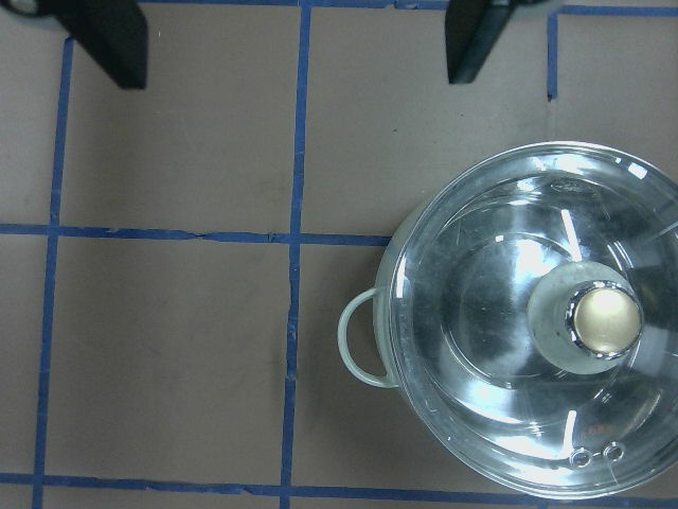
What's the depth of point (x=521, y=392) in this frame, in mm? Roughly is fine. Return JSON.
{"result_mm": 412}
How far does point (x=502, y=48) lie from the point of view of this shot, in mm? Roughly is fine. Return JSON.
{"result_mm": 484}
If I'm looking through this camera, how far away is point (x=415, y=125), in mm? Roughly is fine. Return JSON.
{"result_mm": 480}
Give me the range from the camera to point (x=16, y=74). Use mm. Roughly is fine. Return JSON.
{"result_mm": 490}
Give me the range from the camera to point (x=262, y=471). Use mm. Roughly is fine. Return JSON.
{"result_mm": 463}
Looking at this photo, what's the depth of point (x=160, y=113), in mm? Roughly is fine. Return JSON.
{"result_mm": 485}
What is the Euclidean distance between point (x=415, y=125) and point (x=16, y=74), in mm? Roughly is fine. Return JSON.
{"result_mm": 404}
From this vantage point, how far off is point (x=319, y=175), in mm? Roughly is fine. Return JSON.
{"result_mm": 479}
